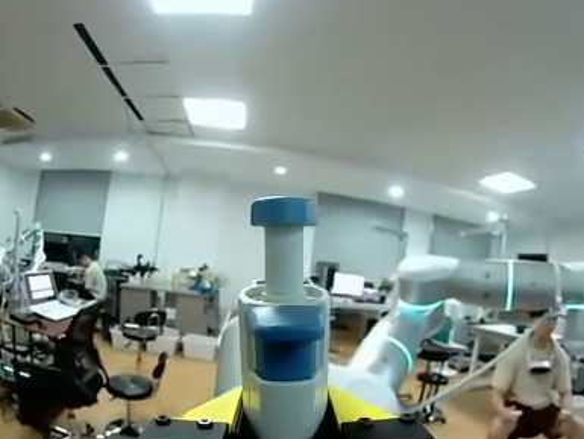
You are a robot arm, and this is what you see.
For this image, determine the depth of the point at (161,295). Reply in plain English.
About 3.87 m.
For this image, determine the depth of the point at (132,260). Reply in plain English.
About 4.93 m.
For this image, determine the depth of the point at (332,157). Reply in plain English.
About 4.09 m.
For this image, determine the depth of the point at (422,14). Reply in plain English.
About 1.43 m.
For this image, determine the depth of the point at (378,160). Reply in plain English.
About 4.02 m.
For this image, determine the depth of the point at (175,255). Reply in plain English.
About 4.95 m.
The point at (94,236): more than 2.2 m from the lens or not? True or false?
True.
